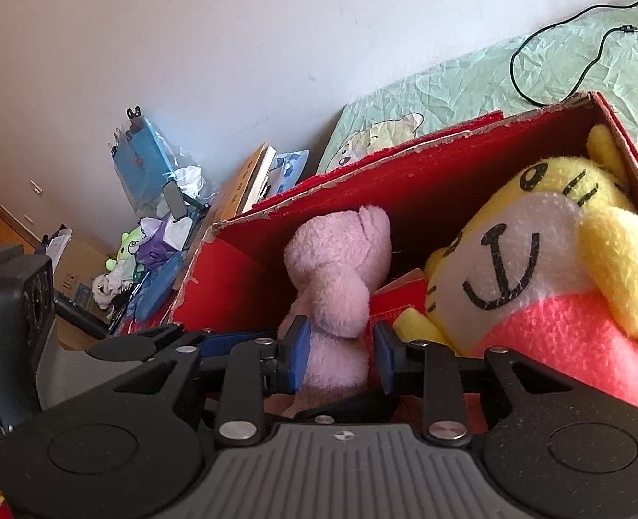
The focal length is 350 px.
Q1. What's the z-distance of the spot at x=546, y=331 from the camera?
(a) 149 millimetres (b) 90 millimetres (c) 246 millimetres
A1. (b)

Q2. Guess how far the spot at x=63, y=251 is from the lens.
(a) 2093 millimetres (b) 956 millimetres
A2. (b)

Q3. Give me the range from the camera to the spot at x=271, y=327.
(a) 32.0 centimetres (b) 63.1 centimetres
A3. (a)

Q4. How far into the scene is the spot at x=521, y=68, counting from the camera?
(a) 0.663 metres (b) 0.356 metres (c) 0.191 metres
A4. (b)

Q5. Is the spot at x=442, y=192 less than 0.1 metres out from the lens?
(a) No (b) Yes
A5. (a)

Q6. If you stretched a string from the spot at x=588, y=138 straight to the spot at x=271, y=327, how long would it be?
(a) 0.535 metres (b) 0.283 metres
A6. (b)

